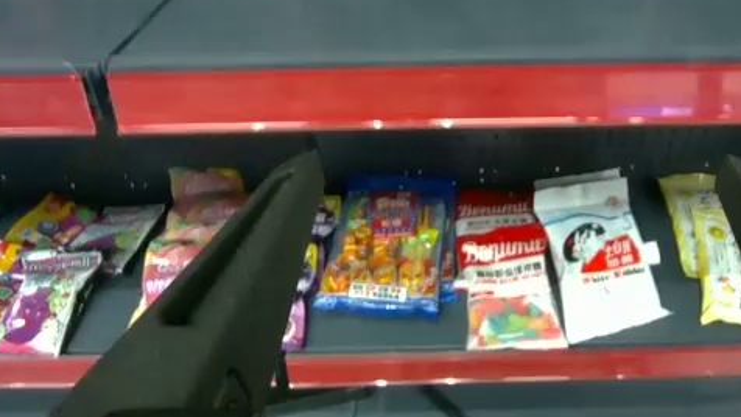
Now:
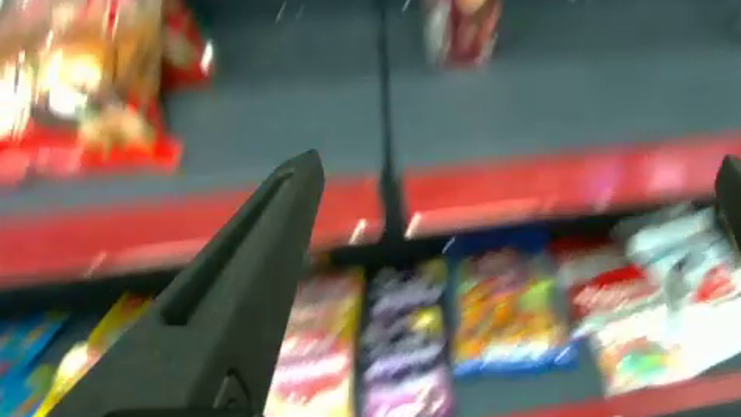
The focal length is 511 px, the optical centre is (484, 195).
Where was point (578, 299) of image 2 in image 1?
[461, 252]
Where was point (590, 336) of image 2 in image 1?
[467, 290]
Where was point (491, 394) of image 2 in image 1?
[346, 332]
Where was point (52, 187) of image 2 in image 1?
out of view
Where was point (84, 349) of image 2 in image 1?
out of view
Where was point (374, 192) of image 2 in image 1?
[81, 85]
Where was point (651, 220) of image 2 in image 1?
[570, 181]
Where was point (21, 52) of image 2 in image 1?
out of view
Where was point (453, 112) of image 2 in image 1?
[215, 18]
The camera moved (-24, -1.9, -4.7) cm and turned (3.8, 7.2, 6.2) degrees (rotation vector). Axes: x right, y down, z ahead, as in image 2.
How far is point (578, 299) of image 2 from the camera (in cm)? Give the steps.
Match in image 1: (461, 252)
Lens distortion: small
With the camera's turn undone = (461, 252) rotated by (-3.8, -7.2, -6.2) degrees = (404, 293)
Shift in x = 404 - 578 = -174 px
Pixels from centre = 404 - 484 = -80 px
Depth = (focal length * move right - pixels from centre * move ahead) / shift = (511 * (-24) - (-80) * (-4.7)) / (-174) = (-12264 - 376) / (-174) = -12640 / (-174) = 72.6 cm
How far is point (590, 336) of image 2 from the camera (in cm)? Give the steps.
Match in image 1: (467, 290)
Lens distortion: small
With the camera's turn undone = (467, 290) rotated by (-3.8, -7.2, -6.2) degrees = (414, 332)
Shift in x = 414 - 590 = -176 px
Pixels from centre = 414 - 484 = -70 px
Depth = (focal length * move right - pixels from centre * move ahead) / shift = (511 * (-24) - (-70) * (-4.7)) / (-176) = (-12264 - 329) / (-176) = -12593 / (-176) = 71.6 cm
